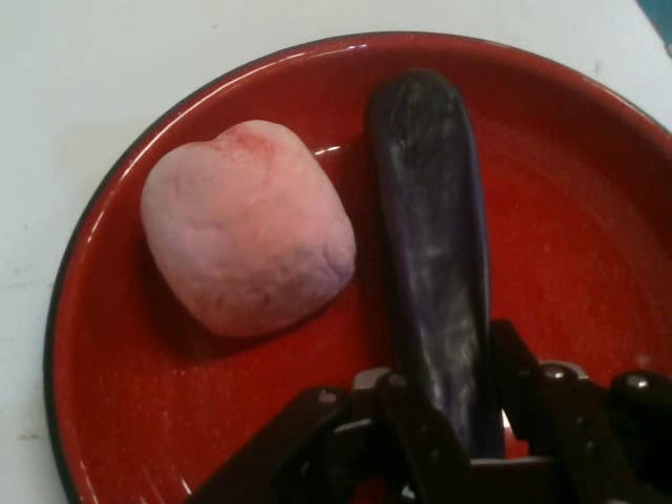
(1) Give a pixel on the peach, and its distance along the optical axis in centimeters.
Solution: (247, 226), 19.0 cm
(2) Point to the eggplant, then give the depth in centimeters.
Solution: (437, 240), 19.5 cm
